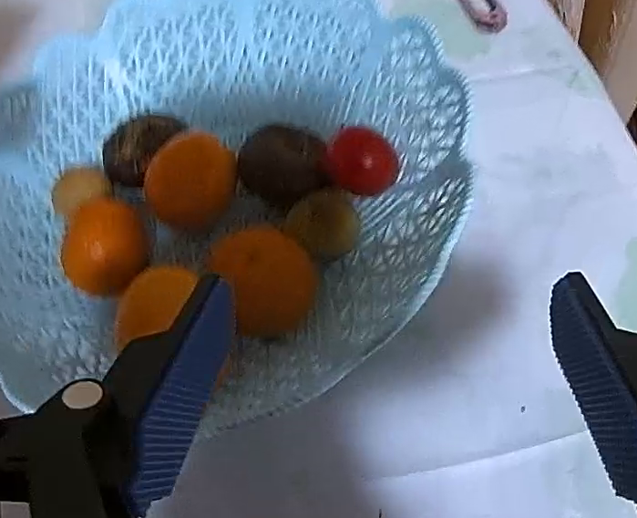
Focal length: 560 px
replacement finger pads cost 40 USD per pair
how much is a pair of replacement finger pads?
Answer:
A pair costs 40 USD.
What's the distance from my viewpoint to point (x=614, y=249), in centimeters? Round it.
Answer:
20 cm
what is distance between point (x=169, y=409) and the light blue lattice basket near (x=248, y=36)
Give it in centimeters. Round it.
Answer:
21 cm
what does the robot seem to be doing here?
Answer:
It seems to be reaching with an open gripper to pick up or place fruit at the basket.
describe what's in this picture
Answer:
An open gripper with dark fingers is over a light blue openwork basket holding orange, brown, yellowish and red round produce, on a pale patterned tablecloth.
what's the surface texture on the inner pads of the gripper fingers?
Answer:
fine parallel ridges
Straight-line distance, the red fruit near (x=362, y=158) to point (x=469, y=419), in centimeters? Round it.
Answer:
10 cm
